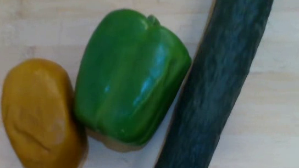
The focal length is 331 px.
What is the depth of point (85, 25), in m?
0.277
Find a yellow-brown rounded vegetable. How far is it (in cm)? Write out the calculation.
Position in the image: (43, 121)
Edge pixels: (5, 132), (72, 112)
Span in the image = sqrt((72 - 5)**2 + (132 - 112)**2) = 70 px
Physical span ~ 4.4 cm
Depth = focal length * physical span / span in the image = 331 * 4.4 / 70 = 20.8 cm
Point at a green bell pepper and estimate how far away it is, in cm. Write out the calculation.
Position in the image: (131, 76)
Edge pixels: (84, 53), (174, 98)
Span in the image = sqrt((174 - 84)**2 + (98 - 53)**2) = 101 px
Physical span ~ 6.5 cm
Depth = focal length * physical span / span in the image = 331 * 6.5 / 101 = 21.3 cm
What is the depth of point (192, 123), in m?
0.223
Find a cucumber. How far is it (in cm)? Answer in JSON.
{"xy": [212, 110], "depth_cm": 22.1}
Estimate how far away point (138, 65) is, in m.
0.201
